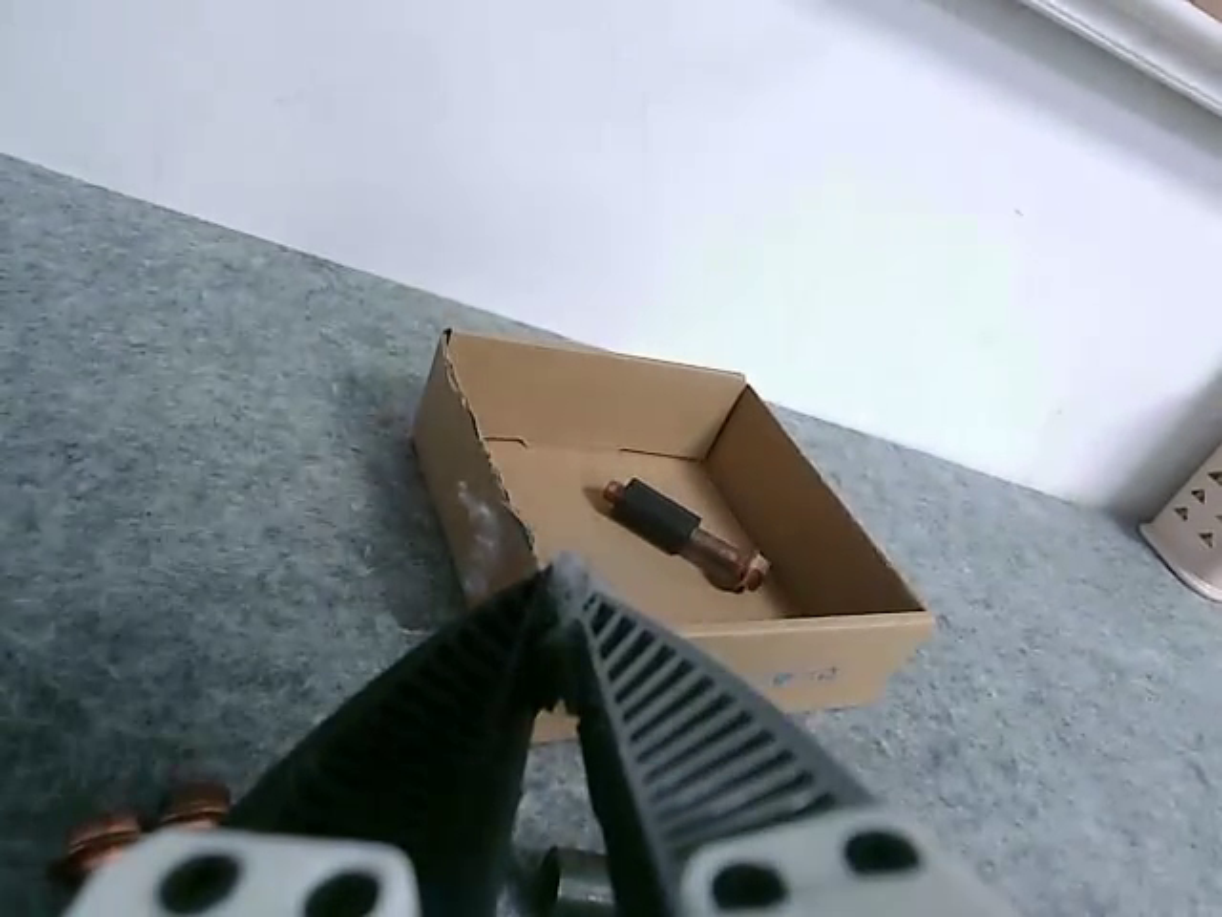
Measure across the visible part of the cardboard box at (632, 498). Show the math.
Physical size ≈ 20.0 cm
Opposite edges: (414, 426), (909, 590)
Size in the image = sqrt((909 - 414)^2 + (590 - 426)^2) = 521 px
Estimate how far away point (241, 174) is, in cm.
41.4
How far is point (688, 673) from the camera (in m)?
0.104
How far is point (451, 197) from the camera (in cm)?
43.4
